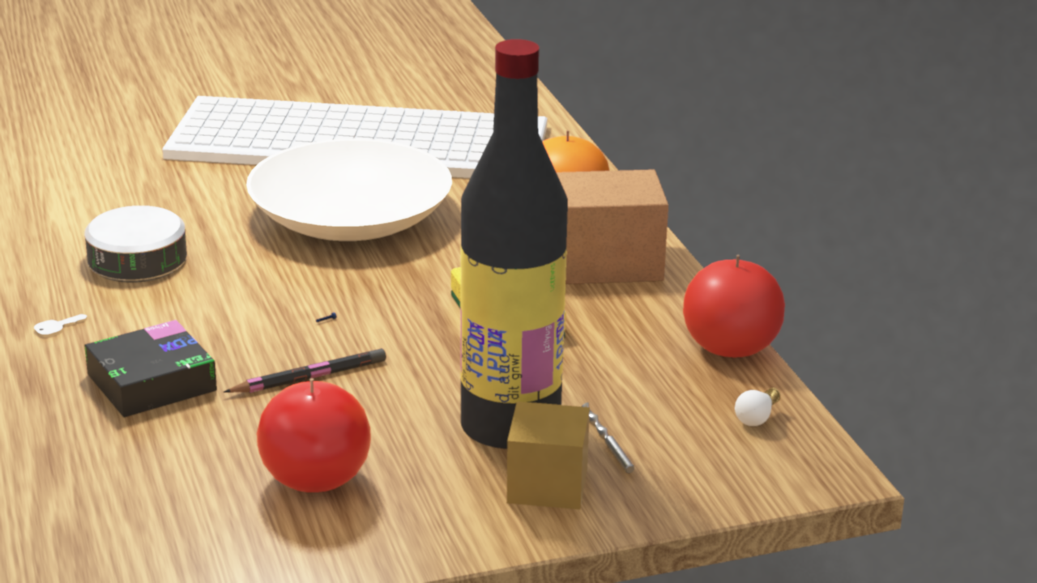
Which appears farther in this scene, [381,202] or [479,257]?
[381,202]

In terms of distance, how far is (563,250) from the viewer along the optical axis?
1375 millimetres

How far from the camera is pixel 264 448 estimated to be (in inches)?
52.97

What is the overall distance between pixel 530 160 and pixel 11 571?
0.45 m

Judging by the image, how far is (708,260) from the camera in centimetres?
327.2

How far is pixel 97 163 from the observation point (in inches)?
72.99

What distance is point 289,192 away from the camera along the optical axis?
177.7 cm

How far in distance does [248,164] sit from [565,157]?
331 mm

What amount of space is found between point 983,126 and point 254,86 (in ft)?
6.98

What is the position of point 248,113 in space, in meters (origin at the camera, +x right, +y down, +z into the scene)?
(-0.269, -0.177, 1.924)

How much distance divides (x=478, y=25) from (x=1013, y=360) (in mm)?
1207

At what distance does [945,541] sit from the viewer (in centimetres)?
257.1

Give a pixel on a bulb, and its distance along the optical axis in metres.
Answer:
[756, 406], 1.444 metres

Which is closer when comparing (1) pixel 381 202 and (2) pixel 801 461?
(2) pixel 801 461

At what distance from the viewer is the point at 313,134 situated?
188.3cm

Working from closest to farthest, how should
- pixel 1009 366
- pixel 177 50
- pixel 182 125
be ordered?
pixel 182 125
pixel 177 50
pixel 1009 366

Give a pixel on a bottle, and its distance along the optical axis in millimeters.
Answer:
[512,261], 1352 millimeters

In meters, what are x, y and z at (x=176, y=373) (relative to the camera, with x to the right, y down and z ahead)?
(-0.259, 0.062, 1.464)

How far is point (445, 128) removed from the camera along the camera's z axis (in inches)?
74.73
